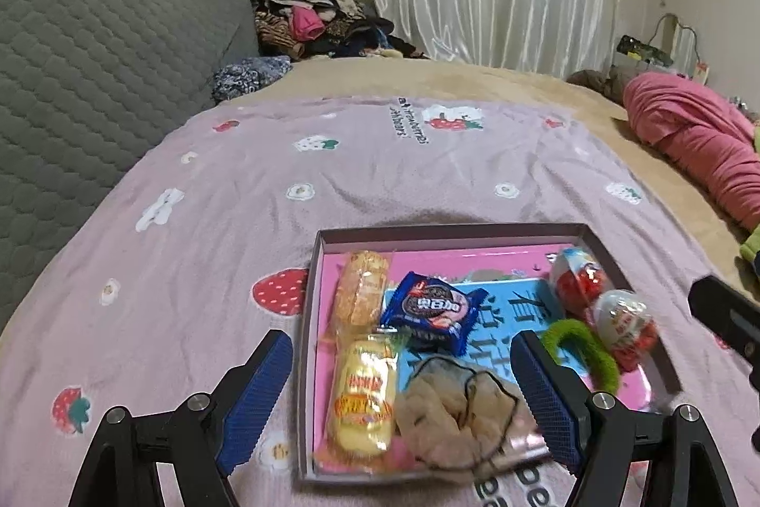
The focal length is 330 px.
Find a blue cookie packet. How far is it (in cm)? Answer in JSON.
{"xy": [440, 317], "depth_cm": 24.6}
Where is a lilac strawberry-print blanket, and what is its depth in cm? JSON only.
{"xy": [155, 300], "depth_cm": 25.5}
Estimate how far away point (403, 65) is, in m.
1.158
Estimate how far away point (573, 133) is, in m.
0.634
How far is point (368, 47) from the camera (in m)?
1.493
